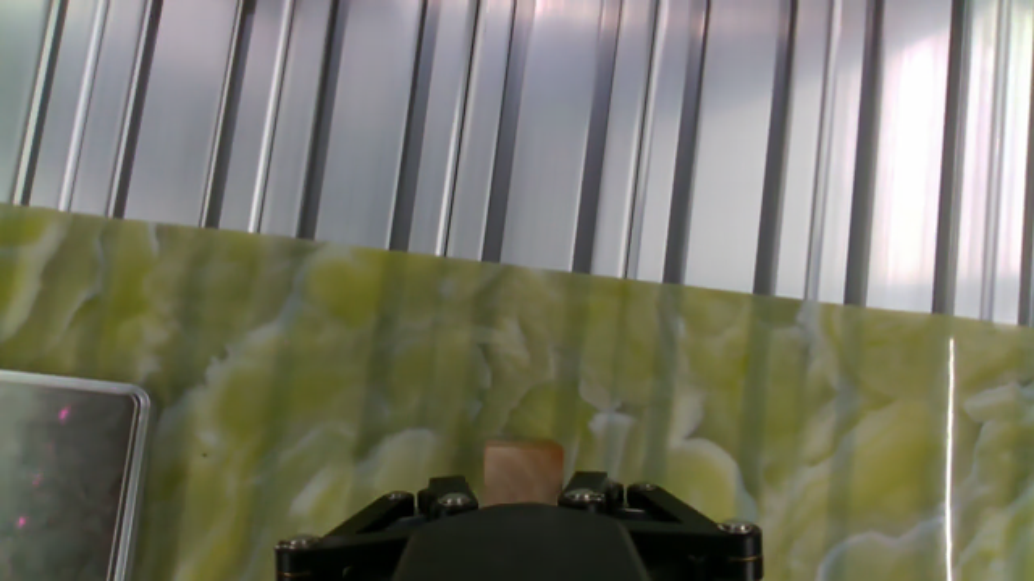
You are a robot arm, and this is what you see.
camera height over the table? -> about 312 mm
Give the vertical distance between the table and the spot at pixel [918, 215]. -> about 0 mm
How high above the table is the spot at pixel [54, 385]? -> about 15 mm
